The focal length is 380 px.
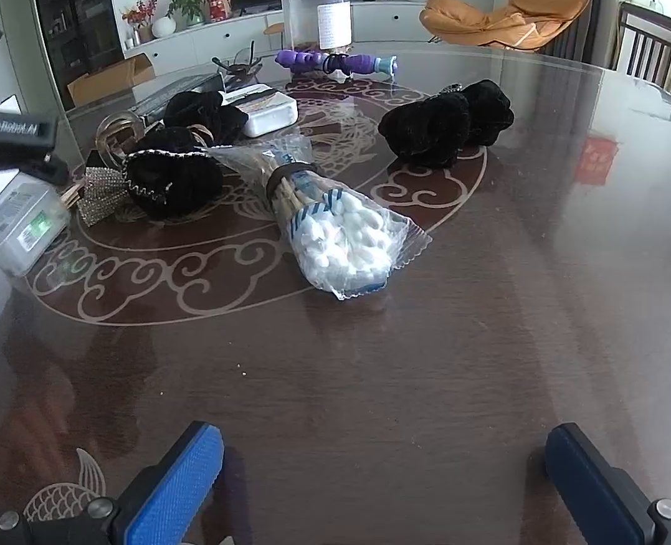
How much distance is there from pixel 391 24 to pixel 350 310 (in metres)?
3.071

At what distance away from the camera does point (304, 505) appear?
103mm

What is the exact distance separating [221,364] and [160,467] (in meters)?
0.063

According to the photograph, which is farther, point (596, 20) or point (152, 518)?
point (596, 20)

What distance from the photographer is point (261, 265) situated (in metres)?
0.181

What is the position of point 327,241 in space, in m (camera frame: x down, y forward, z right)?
(-0.012, 0.143, -0.003)

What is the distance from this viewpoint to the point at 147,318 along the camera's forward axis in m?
0.166

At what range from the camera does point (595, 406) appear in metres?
0.111

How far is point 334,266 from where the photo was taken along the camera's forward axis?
0.465 ft

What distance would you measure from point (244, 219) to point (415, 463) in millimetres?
155

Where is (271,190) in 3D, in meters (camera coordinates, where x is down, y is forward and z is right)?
(-0.039, 0.179, -0.031)

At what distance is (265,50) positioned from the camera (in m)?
2.719

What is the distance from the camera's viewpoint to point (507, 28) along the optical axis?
1.429 meters

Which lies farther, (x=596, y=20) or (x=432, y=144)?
(x=596, y=20)

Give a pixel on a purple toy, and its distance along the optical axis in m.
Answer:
(337,63), 0.378 m

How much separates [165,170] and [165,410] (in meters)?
0.129

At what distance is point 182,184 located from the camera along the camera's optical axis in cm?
20.0

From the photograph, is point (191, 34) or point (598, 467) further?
point (191, 34)
